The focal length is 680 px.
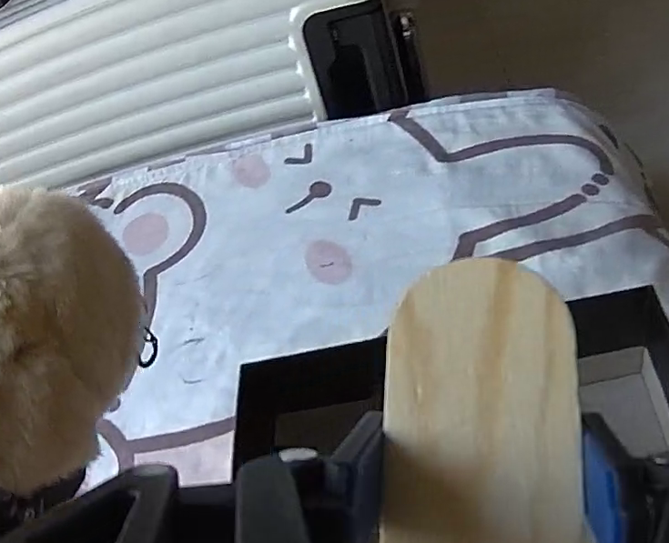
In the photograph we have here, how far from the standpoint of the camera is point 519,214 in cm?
43.6

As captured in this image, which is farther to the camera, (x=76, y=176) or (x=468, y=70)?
(x=468, y=70)

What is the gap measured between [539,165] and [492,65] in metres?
0.512

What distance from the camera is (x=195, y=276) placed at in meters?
0.488

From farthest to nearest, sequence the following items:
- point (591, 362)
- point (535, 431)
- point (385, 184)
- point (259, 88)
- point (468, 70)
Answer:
point (468, 70) > point (259, 88) > point (385, 184) > point (591, 362) > point (535, 431)

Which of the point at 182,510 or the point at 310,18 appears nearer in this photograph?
the point at 182,510

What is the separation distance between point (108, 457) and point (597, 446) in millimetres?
355

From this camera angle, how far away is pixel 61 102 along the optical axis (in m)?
0.559

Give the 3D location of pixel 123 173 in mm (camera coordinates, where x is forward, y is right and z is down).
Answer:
(600, -197, -87)

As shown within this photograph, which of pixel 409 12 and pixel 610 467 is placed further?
pixel 409 12

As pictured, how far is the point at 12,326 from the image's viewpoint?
16.5 centimetres

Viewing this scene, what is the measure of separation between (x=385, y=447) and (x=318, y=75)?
0.464 m

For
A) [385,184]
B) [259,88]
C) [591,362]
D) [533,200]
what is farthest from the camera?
[259,88]

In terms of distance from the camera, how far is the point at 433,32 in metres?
1.040

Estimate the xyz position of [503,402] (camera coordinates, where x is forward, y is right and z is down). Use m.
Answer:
(0.127, 0.032, 0.026)

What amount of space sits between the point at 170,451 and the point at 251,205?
212mm

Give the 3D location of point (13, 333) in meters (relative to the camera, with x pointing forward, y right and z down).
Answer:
(0.165, -0.086, 0.016)

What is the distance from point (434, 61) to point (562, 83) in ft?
0.679

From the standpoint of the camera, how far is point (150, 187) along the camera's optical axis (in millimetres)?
578

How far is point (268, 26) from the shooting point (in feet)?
1.696

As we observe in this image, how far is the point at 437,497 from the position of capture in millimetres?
121

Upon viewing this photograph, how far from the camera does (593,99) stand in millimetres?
800
